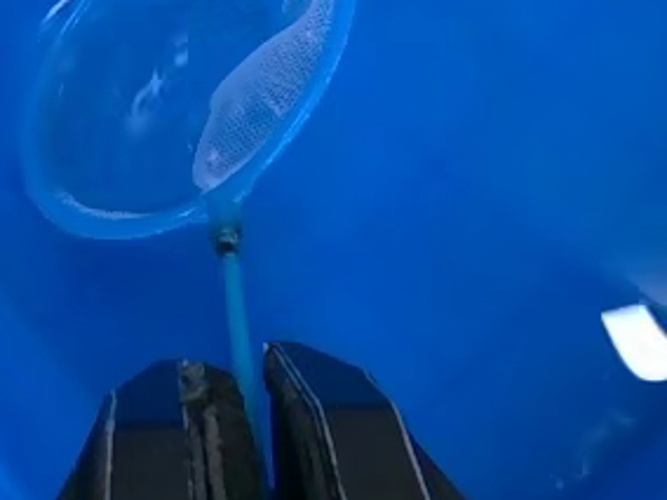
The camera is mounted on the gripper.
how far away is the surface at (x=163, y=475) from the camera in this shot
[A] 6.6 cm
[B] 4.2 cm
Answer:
A
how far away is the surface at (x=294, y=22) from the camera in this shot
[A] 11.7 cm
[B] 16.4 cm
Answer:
B
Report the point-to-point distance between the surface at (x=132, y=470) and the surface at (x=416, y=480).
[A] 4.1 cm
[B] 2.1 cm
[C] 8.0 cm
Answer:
B
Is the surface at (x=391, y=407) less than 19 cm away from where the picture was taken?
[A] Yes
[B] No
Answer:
A
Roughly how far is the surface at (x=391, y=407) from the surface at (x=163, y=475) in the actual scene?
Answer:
2.0 cm
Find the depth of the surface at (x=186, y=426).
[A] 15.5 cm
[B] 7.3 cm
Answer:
B
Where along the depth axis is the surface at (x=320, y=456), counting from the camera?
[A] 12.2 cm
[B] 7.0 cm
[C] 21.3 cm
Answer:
B
